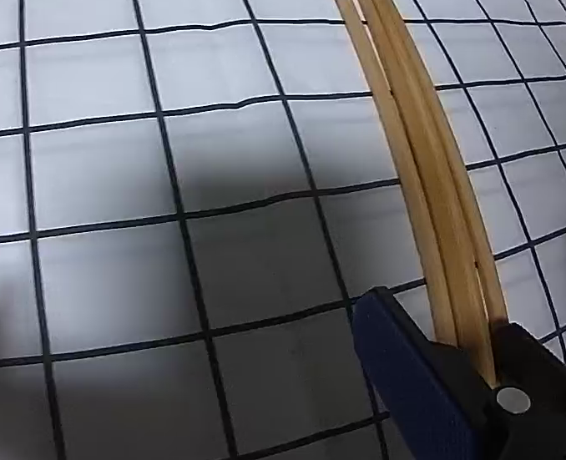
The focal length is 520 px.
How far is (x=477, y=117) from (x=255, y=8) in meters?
0.111

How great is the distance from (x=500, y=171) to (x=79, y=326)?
17.9cm

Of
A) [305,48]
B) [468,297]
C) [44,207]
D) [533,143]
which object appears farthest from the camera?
[533,143]

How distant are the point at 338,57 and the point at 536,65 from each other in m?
0.129

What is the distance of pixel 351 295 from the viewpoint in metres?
0.168

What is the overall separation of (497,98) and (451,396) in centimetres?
18.6

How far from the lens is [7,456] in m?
0.119

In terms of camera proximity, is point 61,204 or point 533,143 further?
point 533,143

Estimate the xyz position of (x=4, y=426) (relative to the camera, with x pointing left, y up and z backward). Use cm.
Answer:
(7.3, -5.9, -12.2)

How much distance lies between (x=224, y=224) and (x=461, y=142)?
0.112 m

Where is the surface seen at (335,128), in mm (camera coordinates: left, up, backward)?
(-20, 37, -191)

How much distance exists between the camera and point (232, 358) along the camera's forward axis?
15.0 cm

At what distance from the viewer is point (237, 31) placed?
0.195 m

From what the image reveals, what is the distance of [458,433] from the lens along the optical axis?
77mm

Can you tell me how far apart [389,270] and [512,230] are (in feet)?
0.221

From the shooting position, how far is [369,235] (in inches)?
7.03

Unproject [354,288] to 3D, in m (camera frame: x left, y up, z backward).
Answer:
(-0.024, -0.020, -0.169)

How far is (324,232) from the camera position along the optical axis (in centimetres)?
17.4

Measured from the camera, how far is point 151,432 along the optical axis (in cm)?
13.5

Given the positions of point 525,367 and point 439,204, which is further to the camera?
point 439,204

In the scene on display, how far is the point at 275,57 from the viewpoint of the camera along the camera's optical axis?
0.195 meters

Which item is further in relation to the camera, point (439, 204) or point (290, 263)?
point (439, 204)

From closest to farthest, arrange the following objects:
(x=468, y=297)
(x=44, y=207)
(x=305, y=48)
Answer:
(x=44, y=207)
(x=468, y=297)
(x=305, y=48)
